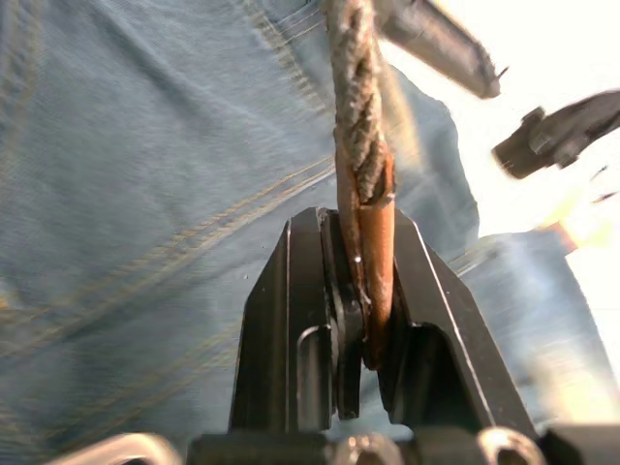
Figure out the depth difference between the surface at x=82, y=44 and the closer surface at x=329, y=408
(Unit: centimetres) Leave out the unit.
Answer:
11.2
Figure out the depth difference between the surface at x=99, y=197 and the closer surface at x=413, y=367
(Unit: centimetres) Leave out the unit.
Answer:
8.5
Figure out the depth difference between the surface at x=511, y=178 and the closer surface at x=245, y=267
(Unit: centimetres) Leave out the unit.
Answer:
24.0
Camera-to-surface at x=263, y=232 range? (Unit: centimetres) Leave out the unit.
Answer:
18.8
need distance the surface at x=329, y=408 to the surface at x=245, y=267
(Unit: centimetres) Leave out the unit.
Answer:
11.5
Compute the norm of the vector from the surface at x=99, y=197 to the surface at x=511, y=178. (Unit: centimetres) Leave out the unit.
Answer:
40.3
Please compute the straight-line distance between the surface at x=413, y=367 and the surface at x=263, y=232. (Unit: centimetres) Leave out the unit.
Answer:
13.3
